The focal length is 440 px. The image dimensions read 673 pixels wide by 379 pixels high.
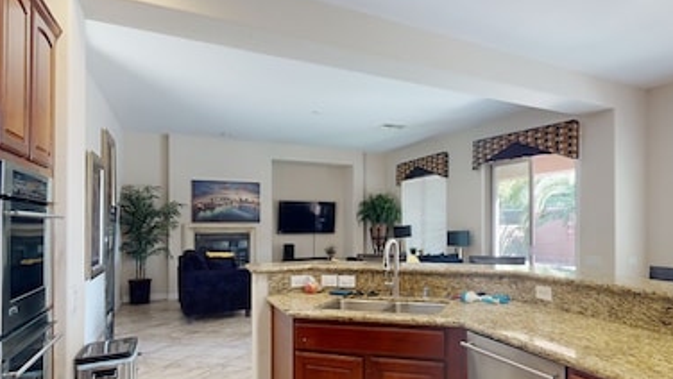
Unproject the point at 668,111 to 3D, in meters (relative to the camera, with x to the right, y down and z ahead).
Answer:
(3.56, -0.85, 4.21)

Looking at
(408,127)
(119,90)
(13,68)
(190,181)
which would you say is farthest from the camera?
(190,181)

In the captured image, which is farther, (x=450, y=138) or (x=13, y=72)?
(x=450, y=138)

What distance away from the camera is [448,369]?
2.08m

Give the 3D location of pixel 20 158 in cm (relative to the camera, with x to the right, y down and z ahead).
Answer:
(-126, -12, 216)

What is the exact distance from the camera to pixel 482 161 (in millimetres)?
6528

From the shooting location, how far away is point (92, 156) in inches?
181

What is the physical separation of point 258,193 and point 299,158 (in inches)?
43.9

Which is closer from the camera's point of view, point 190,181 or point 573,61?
point 573,61

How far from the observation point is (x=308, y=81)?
200 inches

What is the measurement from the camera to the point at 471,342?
200 cm

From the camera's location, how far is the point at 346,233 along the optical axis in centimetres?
1005

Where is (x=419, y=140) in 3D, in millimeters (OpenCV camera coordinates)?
(1660, -931, 8415)

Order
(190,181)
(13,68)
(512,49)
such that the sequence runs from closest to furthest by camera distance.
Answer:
1. (13,68)
2. (512,49)
3. (190,181)

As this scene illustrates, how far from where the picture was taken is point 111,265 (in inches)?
249

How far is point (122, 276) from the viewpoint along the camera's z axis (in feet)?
27.0

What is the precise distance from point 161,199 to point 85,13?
5969 mm

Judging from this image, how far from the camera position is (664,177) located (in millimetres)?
4182

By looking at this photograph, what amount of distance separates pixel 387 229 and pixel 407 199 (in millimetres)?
763

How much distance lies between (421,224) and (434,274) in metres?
6.12

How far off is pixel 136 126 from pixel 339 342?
22.2 feet

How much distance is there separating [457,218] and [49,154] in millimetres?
5744
